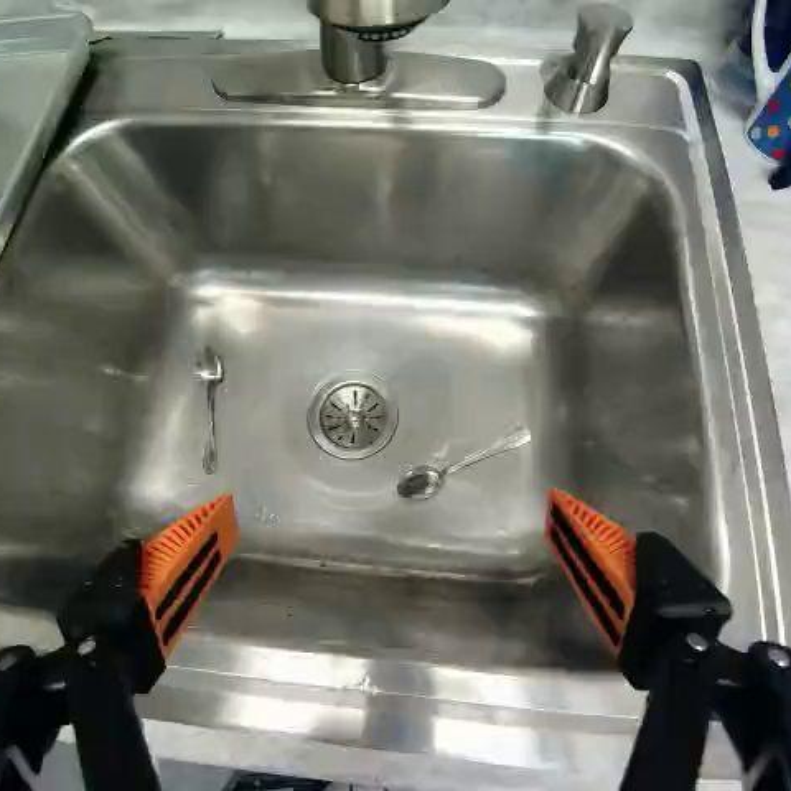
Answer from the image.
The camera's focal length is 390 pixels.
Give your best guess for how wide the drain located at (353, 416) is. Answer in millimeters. Approximately 108 millimeters
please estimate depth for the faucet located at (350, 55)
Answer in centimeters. Approximately 30.8 centimeters
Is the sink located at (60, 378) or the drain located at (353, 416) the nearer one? The sink
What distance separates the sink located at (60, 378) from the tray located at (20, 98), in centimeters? Approximately 26.9 centimeters
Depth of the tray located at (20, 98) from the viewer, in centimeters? Approximately 35.5 centimeters
